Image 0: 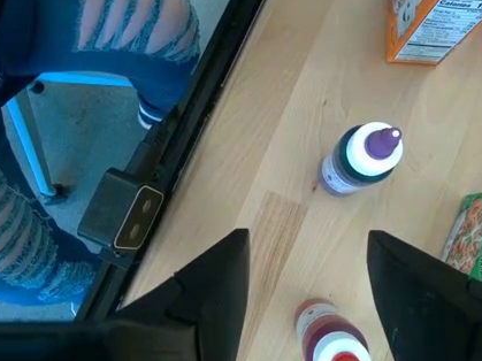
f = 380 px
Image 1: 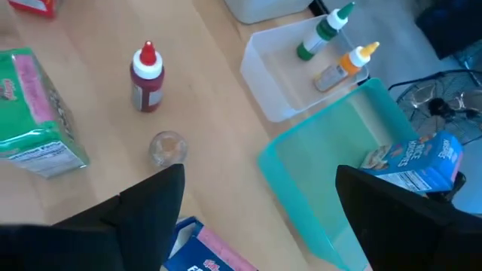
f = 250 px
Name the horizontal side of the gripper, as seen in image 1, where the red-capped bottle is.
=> Left.
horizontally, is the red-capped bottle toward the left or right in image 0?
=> Right.
